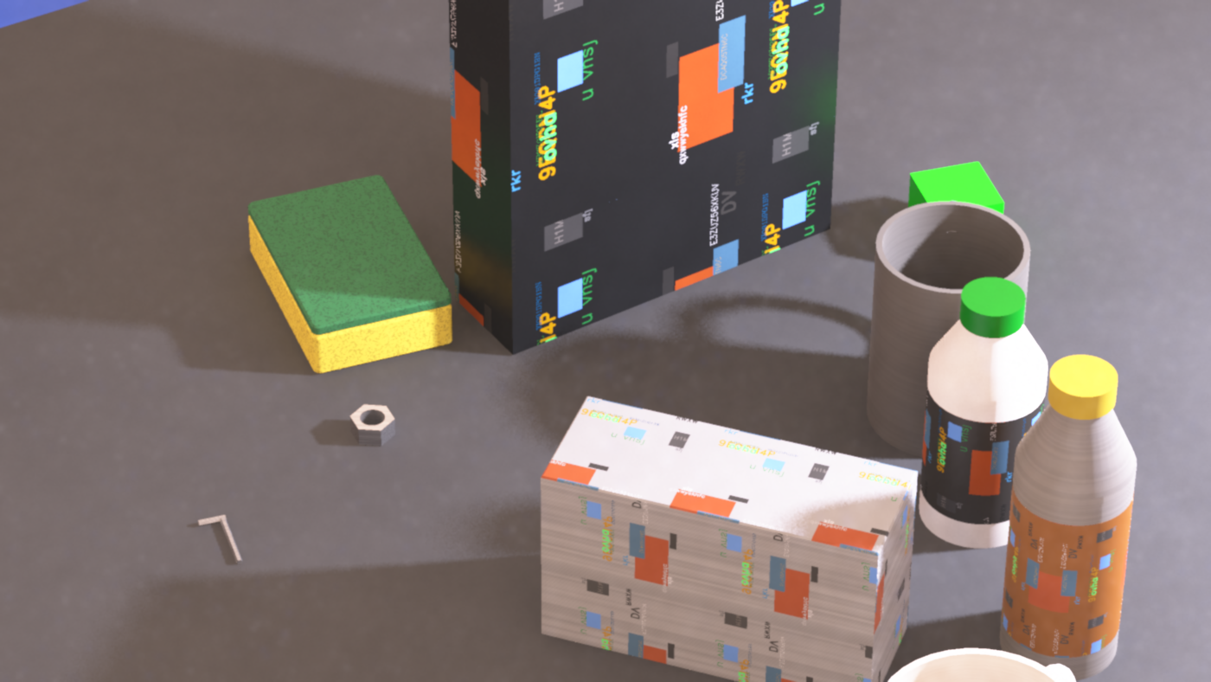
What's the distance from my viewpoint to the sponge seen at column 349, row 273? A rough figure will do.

213 cm

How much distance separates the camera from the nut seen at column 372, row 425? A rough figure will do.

209 cm

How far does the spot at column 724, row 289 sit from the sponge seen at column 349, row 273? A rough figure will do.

20 cm

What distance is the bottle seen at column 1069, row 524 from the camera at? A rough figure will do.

188 cm

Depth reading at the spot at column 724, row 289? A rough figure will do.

218 cm

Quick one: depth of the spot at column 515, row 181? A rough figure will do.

206 cm

